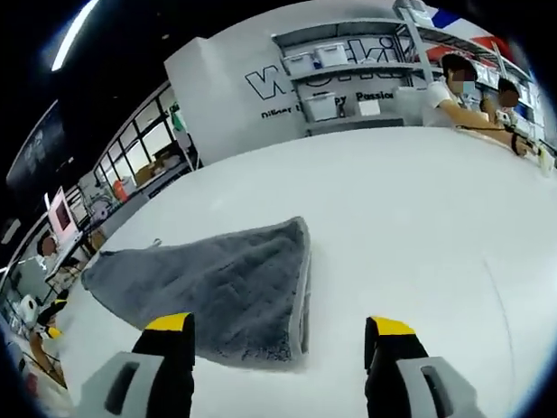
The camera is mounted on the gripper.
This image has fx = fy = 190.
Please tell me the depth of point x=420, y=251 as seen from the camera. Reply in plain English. Measured from the camera, point x=420, y=251 is 6.1 in away.
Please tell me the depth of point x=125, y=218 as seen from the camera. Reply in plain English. Measured from the camera, point x=125, y=218 is 63.8 in away.
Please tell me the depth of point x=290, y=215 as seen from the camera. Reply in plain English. Measured from the camera, point x=290, y=215 is 11.7 in away.
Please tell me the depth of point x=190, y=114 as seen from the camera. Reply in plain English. Measured from the camera, point x=190, y=114 is 94.0 in away.
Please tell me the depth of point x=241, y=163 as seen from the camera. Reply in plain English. Measured from the camera, point x=241, y=163 is 30.7 in away.
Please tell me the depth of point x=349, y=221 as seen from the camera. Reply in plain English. Measured from the camera, point x=349, y=221 is 9.4 in away.
